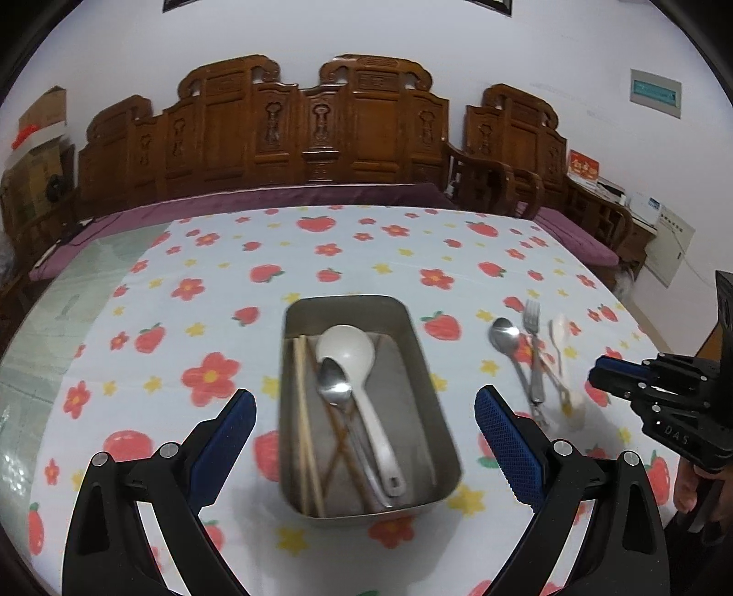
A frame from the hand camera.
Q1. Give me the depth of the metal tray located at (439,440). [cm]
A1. roughly 20.4 cm

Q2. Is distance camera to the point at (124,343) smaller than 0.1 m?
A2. no

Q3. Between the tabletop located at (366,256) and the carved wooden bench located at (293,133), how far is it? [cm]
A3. roughly 97.2 cm

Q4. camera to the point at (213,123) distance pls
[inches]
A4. roughly 37.5 in

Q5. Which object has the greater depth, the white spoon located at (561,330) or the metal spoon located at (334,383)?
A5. the white spoon

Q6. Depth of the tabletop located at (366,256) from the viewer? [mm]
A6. roughly 465 mm

